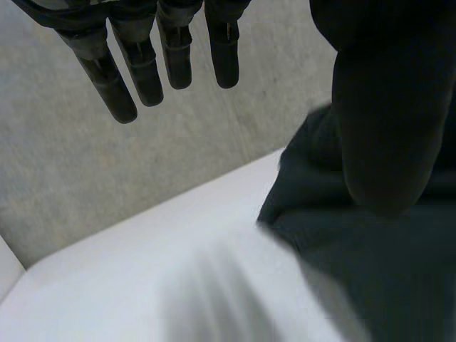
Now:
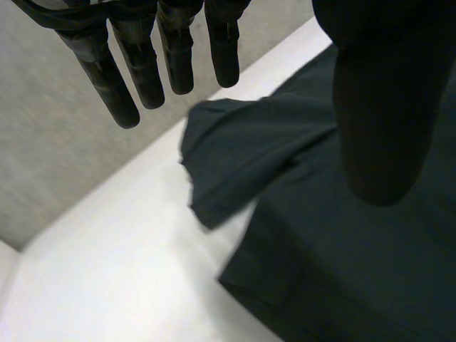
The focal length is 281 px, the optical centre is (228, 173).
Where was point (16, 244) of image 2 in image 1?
[26, 259]
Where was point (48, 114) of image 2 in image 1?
[102, 134]
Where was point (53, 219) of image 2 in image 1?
[70, 241]
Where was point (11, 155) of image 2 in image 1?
[53, 166]
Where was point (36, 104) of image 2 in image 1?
[94, 121]
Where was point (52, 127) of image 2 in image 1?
[101, 147]
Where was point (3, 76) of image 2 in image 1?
[73, 89]
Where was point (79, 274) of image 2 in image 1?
[67, 330]
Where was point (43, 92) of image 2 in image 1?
[104, 112]
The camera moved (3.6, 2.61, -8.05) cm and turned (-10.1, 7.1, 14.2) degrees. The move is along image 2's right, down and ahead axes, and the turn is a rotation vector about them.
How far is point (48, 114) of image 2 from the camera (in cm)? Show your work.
Same point in image 1: (102, 134)
Lens distortion: small
Without the rotation = (102, 134) rotated by (10.1, -7.1, -14.2) degrees = (40, 118)
Parallax in x = 40 - 48 = -8 px, too small to triangulate
Depth: about 63.9 cm
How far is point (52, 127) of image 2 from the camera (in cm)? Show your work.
Same point in image 1: (101, 147)
Lens distortion: small
Without the rotation = (101, 147) rotated by (10.1, -7.1, -14.2) degrees = (44, 133)
Parallax in x = 44 - 52 = -8 px, too small to triangulate
Depth: about 64.9 cm
